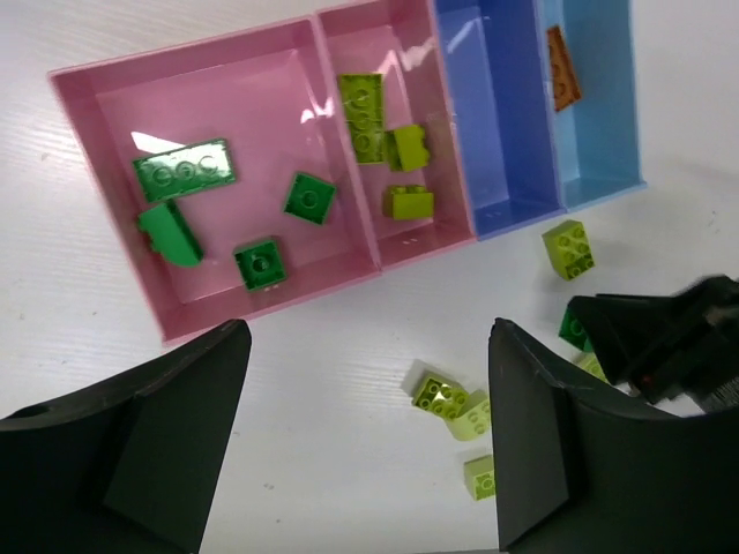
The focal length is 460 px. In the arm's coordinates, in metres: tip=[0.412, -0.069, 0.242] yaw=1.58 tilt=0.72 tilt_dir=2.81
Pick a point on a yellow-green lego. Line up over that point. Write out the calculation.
Yellow-green lego: pixel (566, 241)
Going straight down, the gripper lands at: (285, 243)
Gap right in the picture: about 0.251 m
Gap up in the picture: about -0.003 m
Picture right, in the arm's axes = (cos(yaw), sin(yaw)) = (cos(1.58), sin(1.58)) = (-0.009, 1.000)
Picture up, in the arm's axes = (-sin(yaw), cos(yaw)) = (-1.000, -0.009)
Move = gap right * picture right + gap up * picture up = 0.251 * (-0.009, 1.000) + (-0.003) * (-1.000, -0.009) = (0.001, 0.251) m
New position = tip + move = (0.412, -0.069) + (0.001, 0.251) = (0.413, 0.182) m
Length of the move = sqrt(0.001^2 + 0.251^2) = 0.251 m
Lined up before moving (within 0.02 m)? 0.251 >= 0.02, so no
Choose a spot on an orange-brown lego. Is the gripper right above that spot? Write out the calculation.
Orange-brown lego: pixel (566, 85)
Going straight down, the gripper lands at: (285, 243)
Gap right in the picture: about 0.233 m
Gap up in the picture: about 0.129 m
Picture right, in the arm's axes = (cos(yaw), sin(yaw)) = (cos(1.58), sin(1.58)) = (-0.009, 1.000)
Picture up, in the arm's axes = (-sin(yaw), cos(yaw)) = (-1.000, -0.009)
Move = gap right * picture right + gap up * picture up = 0.233 * (-0.009, 1.000) + 0.129 * (-1.000, -0.009) = (-0.131, 0.232) m
New position = tip + move = (0.412, -0.069) + (-0.131, 0.232) = (0.281, 0.163) m
Length of the move = sqrt((-0.131)^2 + 0.232^2) = 0.266 m
Lined up (within 0.02 m)? 0.266 >= 0.02, so no
